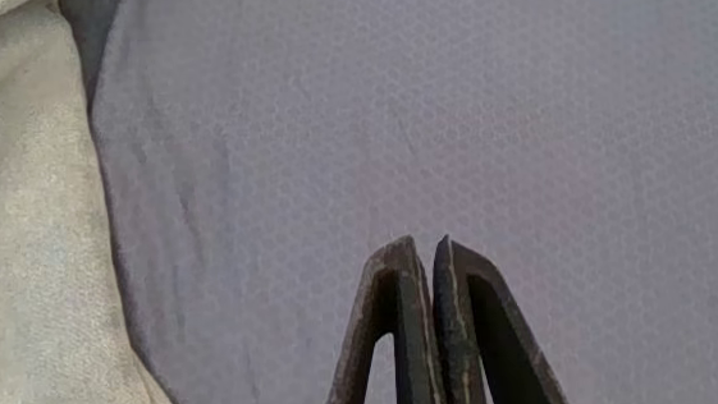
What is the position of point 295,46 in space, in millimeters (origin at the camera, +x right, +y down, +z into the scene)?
(-31, -75, 409)

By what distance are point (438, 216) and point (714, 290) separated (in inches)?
4.80

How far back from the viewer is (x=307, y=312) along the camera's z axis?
1.154 ft

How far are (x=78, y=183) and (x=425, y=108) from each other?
16.3 centimetres

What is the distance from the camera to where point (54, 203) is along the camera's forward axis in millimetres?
366

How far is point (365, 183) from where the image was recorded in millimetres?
375

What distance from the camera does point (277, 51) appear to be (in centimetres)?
40.8

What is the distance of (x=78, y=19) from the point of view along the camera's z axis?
422mm

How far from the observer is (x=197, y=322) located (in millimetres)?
353

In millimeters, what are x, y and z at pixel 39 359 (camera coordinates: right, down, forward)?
(-135, 67, 340)

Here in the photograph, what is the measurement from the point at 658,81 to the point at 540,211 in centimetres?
8.9

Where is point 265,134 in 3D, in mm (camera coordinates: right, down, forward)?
(-44, -30, 388)

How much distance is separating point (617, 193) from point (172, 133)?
0.678 ft

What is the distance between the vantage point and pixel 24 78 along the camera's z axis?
38.8cm

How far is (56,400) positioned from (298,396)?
3.98 inches

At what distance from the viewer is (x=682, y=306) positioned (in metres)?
0.345

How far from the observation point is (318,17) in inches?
16.35

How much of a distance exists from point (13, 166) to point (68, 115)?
37 mm
